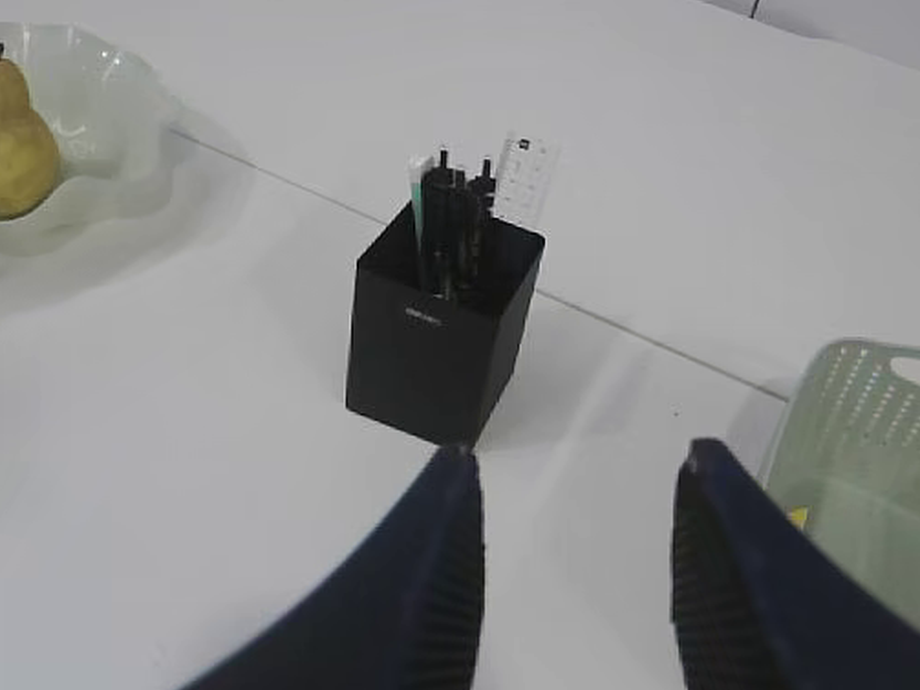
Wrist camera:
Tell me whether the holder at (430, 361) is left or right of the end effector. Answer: left
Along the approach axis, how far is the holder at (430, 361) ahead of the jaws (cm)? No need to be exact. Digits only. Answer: 29
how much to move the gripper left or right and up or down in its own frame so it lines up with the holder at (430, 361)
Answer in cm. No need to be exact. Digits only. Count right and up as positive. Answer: -7, -15
